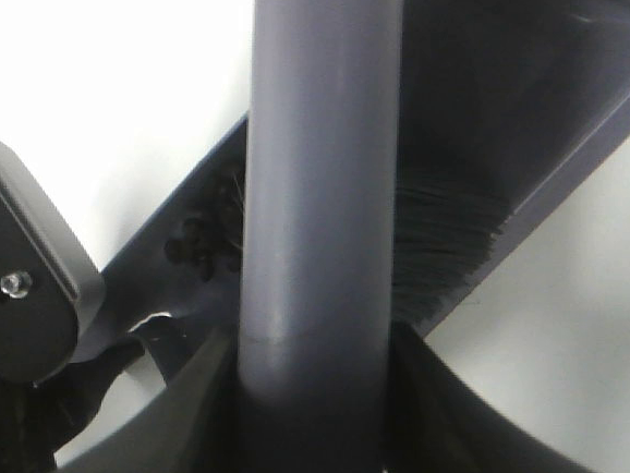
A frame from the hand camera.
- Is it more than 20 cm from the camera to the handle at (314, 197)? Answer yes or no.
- no
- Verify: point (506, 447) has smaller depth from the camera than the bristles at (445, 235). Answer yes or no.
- yes
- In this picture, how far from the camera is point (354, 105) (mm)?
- 96 mm
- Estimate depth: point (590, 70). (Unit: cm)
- 16.8 cm
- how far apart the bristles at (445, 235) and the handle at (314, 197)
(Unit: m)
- 0.103 m
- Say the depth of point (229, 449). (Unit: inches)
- 4.2 in
